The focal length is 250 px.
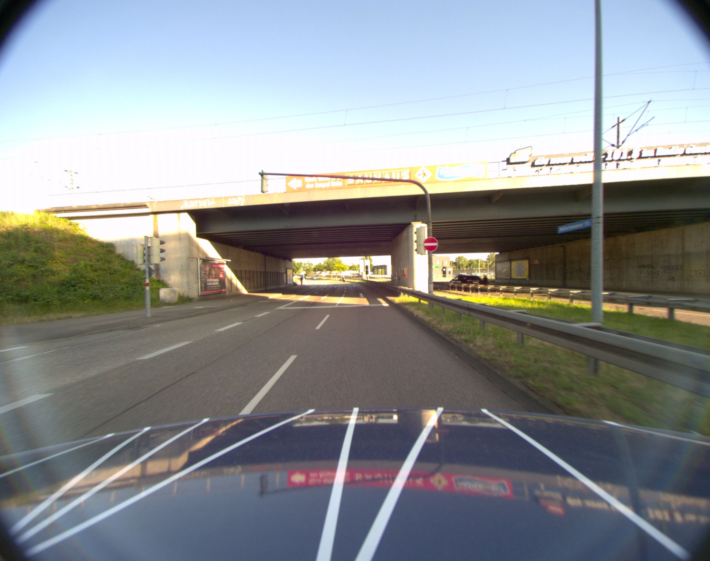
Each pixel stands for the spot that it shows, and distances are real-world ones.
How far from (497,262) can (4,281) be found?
158 feet

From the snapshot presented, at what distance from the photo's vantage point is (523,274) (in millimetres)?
34121

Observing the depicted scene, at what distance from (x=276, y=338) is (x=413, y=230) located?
11568 mm

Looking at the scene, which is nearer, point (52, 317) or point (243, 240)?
point (52, 317)

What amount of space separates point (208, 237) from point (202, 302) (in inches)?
240

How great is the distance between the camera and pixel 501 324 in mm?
4097

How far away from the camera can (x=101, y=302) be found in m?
12.7

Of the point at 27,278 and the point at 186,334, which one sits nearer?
the point at 186,334

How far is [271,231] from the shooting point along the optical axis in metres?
19.0

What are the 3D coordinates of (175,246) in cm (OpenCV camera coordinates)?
(-1223, -247, 1691)

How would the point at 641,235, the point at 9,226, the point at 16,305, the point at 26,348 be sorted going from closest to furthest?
the point at 26,348, the point at 16,305, the point at 9,226, the point at 641,235

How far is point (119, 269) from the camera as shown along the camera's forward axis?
15.5m

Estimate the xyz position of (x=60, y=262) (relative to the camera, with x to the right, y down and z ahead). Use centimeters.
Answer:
(-1670, -115, 1406)

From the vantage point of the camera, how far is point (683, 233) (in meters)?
17.5

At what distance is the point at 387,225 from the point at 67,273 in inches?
731

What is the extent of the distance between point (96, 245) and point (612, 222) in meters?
36.3

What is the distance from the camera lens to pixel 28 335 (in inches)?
327

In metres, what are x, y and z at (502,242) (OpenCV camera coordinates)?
(16.32, -4.58, 27.79)

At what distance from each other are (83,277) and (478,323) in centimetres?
1889

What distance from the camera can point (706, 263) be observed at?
16.5 meters

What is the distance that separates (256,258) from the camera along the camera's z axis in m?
28.8

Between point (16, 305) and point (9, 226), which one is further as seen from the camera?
point (9, 226)

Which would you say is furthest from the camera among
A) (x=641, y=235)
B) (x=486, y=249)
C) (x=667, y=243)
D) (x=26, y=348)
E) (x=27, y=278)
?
(x=486, y=249)
